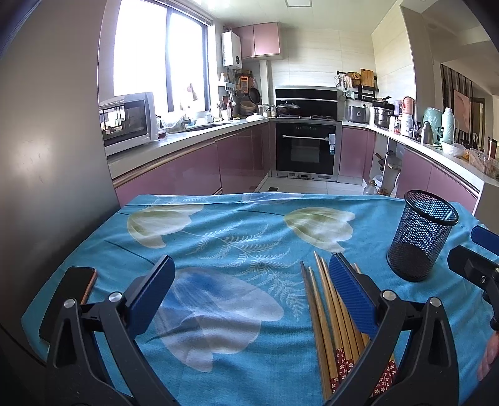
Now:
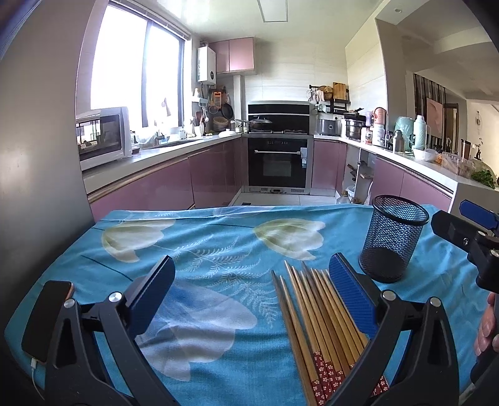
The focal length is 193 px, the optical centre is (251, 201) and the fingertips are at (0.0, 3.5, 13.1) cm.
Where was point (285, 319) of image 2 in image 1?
[312, 313]
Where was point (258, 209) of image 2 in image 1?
[287, 196]
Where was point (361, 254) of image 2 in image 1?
[390, 249]
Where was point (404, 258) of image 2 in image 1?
[430, 257]
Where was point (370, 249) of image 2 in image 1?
[398, 245]
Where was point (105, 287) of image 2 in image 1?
[129, 273]
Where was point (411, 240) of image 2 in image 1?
[439, 239]
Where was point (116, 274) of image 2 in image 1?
[141, 260]
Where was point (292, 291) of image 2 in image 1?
[320, 284]
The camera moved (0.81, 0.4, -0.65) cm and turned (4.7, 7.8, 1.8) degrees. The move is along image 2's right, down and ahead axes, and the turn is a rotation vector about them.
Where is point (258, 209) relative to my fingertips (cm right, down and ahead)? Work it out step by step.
Same point in image 1: (287, 196)
Lens distortion: small
Without the rotation = (287, 196) rotated by (-4.7, -7.8, -1.8) degrees = (260, 211)
Shift in x = 260 − 258 = 2 px, too small to triangulate
Estimated depth ≈ 39.9 cm
Right of the camera ≈ 1.3 cm
Down from the camera ≈ 1.5 cm
From the fingertips = (right, down, depth) − fingertips = (1.3, 1.5, 39.9) − (0.0, 3.5, 13.1) = (1.3, -2.0, 26.8) cm
Between the fingers? no
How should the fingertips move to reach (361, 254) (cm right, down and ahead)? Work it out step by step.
Same point in image 1: (390, 249)
Lens distortion: too large to triangulate
Estimated depth ≈ 25.2 cm
Right of the camera ≈ 16.8 cm
Down from the camera ≈ 8.0 cm
From the fingertips = (right, down, depth) − fingertips = (16.8, 8.0, 25.2) − (0.0, 3.5, 13.1) = (16.8, 4.5, 12.1) cm
Between the fingers? no
